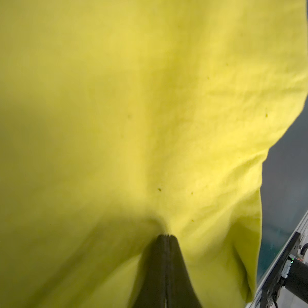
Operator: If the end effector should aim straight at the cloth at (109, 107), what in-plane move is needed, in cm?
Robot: left 2.0 cm, up 7.3 cm
